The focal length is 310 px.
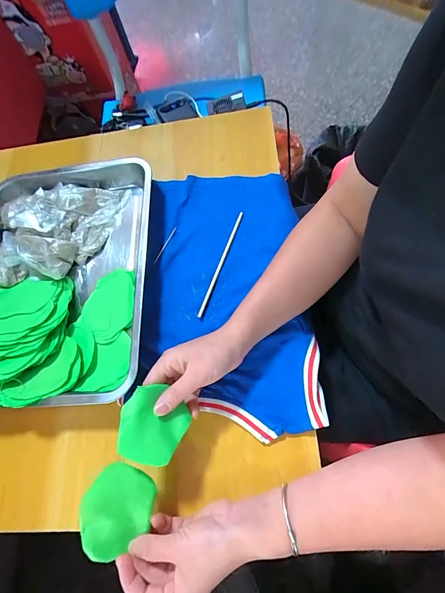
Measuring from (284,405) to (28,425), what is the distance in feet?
1.078

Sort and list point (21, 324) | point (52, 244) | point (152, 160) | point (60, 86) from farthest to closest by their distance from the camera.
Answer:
point (60, 86)
point (152, 160)
point (52, 244)
point (21, 324)

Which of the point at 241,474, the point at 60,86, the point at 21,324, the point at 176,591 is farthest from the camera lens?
the point at 60,86

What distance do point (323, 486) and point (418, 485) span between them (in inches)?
3.26

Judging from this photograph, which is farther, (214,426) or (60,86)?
(60,86)

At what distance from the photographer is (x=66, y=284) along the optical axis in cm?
45.5

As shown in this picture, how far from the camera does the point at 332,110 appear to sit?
5.805ft

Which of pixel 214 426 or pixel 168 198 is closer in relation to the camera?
pixel 214 426

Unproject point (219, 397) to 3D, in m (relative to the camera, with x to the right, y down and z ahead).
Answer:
(-0.004, 0.120, 0.363)

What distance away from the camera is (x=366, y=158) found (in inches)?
12.25

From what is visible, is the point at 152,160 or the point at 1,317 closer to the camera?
the point at 1,317

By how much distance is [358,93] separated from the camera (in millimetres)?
1884

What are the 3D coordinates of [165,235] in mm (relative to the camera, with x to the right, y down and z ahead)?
(-86, -91, 458)

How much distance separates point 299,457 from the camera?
34.0cm

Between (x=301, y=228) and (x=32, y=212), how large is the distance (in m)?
0.410

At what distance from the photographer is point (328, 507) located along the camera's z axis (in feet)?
0.928

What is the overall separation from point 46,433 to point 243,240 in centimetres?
37.0

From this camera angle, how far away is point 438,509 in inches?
10.32

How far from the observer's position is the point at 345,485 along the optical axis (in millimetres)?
294

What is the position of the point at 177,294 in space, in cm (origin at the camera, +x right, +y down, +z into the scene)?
(-6.2, -0.2, 42.3)

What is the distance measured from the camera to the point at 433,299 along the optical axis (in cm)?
22.6

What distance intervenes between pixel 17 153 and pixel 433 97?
31.46 inches

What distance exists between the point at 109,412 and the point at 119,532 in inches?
5.00
